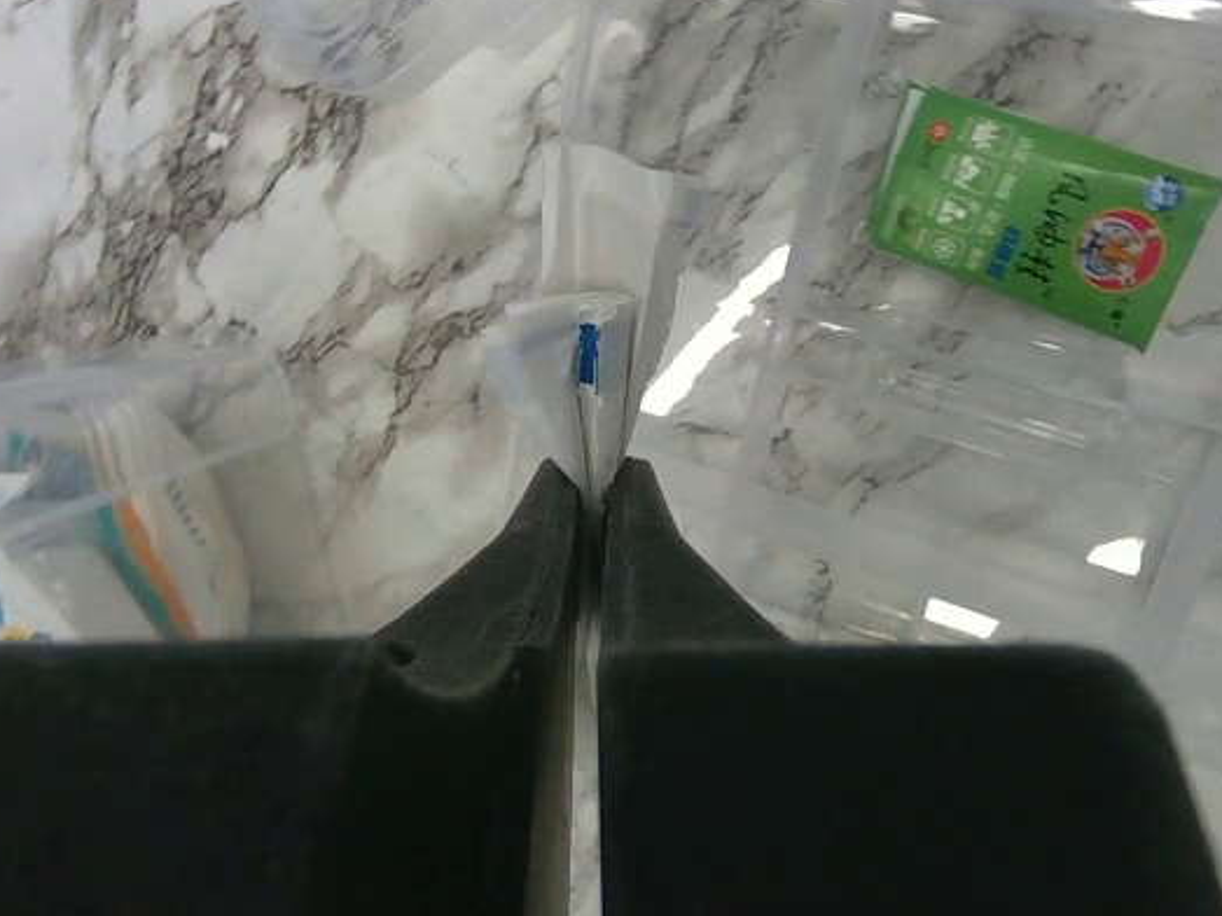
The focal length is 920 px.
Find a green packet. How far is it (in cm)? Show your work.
Location: (1073, 225)
Endpoints: (885, 165), (1184, 265)
Size in the image = √((1184 − 885)² + (265 − 165)²) = 315 px
Real size ≈ 5.7 cm
Distance = focal length × real size / size in the image = 920 × 5.7 / 315 = 16.6 cm
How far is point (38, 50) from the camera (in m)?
0.294
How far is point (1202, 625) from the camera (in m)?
0.194
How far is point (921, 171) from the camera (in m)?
0.178
